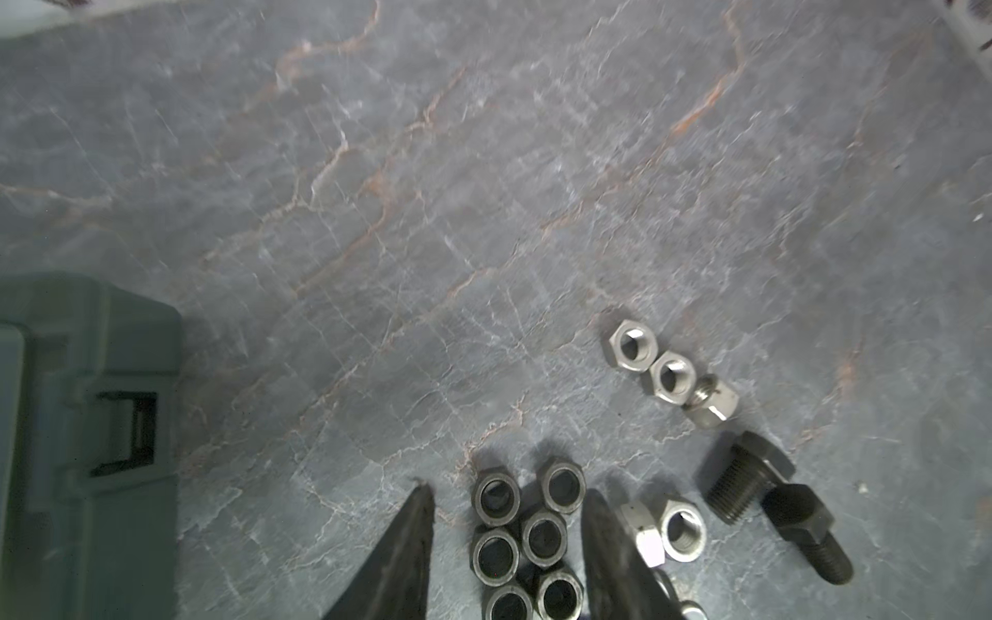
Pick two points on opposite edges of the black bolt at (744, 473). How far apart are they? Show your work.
Physical span ≈ 4.1 cm
Opposite edges: (709, 505), (777, 446)
Apparent span = √((777 − 709)² + (505 − 446)²) = 90 px
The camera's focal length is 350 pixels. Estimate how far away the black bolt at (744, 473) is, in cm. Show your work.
Depth = focal length × physical span ÷ apparent span = 350 × 4.1 ÷ 90 = 15.9 cm
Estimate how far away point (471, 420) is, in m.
0.168
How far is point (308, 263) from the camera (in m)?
0.175
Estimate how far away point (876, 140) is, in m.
0.237
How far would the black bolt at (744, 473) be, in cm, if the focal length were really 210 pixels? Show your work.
Depth = focal length × physical span ÷ apparent span = 210 × 4.1 ÷ 90 = 9.6 cm
